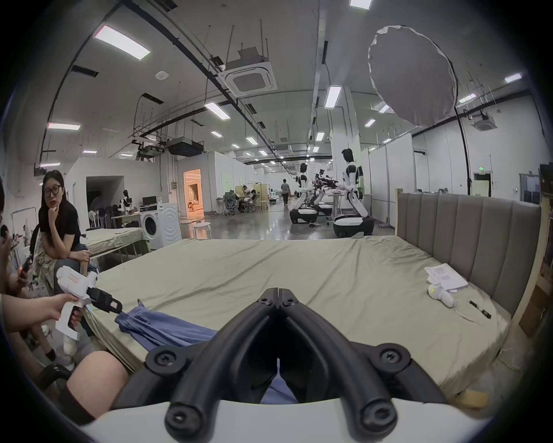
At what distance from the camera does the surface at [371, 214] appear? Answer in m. Around 4.068 m.
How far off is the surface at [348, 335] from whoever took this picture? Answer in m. The surface at [348, 335] sits about 0.332 m away.
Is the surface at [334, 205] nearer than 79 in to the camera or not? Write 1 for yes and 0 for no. 0
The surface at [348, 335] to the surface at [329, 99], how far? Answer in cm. Roughly 522.7 cm in a straight line.
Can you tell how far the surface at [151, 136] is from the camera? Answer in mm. Estimated at 5888 mm.
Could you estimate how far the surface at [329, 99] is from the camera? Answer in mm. Around 3679 mm.
